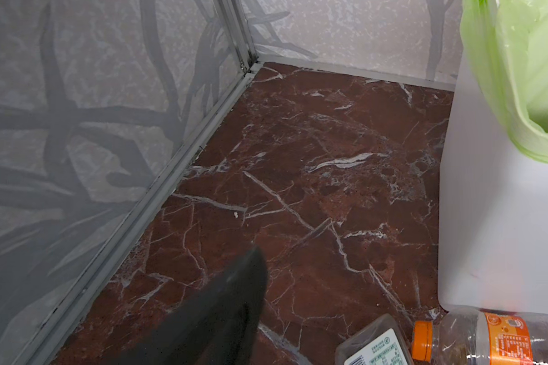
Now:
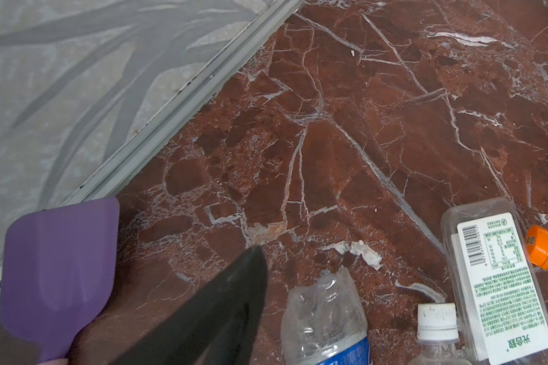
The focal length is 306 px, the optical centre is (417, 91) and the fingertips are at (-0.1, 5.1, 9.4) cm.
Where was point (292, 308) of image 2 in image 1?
out of view
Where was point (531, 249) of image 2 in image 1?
[412, 349]
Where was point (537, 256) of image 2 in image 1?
[419, 352]
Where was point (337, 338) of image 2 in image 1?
out of view
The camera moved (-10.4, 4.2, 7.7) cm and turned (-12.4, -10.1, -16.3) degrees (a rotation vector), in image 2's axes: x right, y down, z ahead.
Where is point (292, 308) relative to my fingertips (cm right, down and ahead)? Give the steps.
Match in image 1: out of view, so can't triangulate
Estimated depth ≈ 21.7 cm
Right of the camera ≈ -8.9 cm
Down from the camera ≈ 14.5 cm
From the fingertips = (right, down, depth) − fingertips = (-8.9, 14.5, 21.7) − (-0.1, 5.1, 9.4) = (-8.8, 9.4, 12.3) cm
Between the fingers? no
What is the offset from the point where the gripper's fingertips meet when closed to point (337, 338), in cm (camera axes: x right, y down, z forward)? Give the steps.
Match in image 1: out of view, so can't triangulate
Estimated depth ≈ 21.1 cm
Right of the camera ≈ -5.5 cm
Down from the camera ≈ 16.0 cm
From the fingertips = (right, down, depth) − fingertips = (-5.5, 16.0, 21.1) − (-0.1, 5.1, 9.4) = (-5.4, 10.9, 11.7) cm
Between the fingers? no
